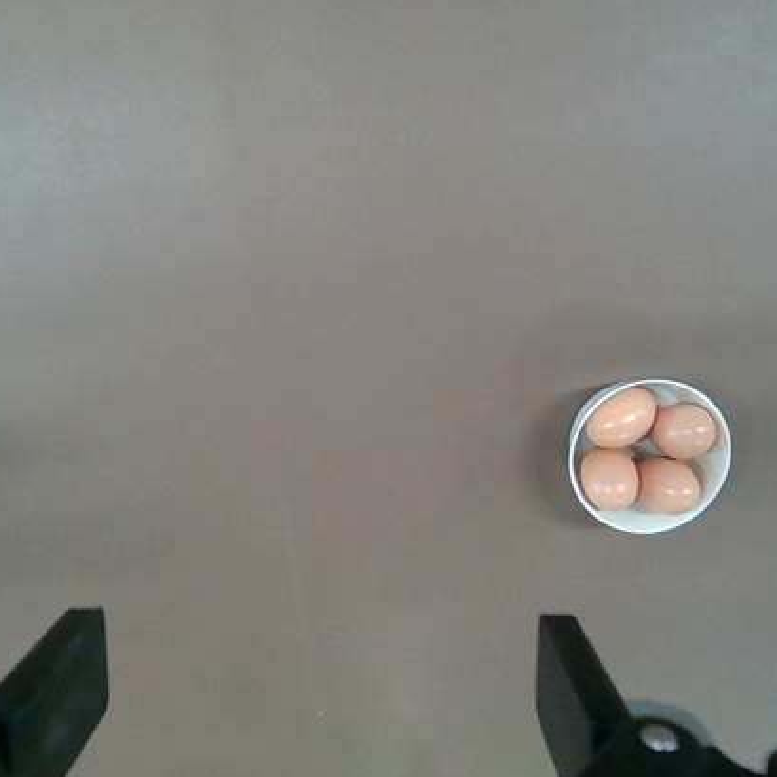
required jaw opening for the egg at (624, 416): 0.037 m.
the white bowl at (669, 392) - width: 0.116 m.
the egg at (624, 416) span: 0.057 m.
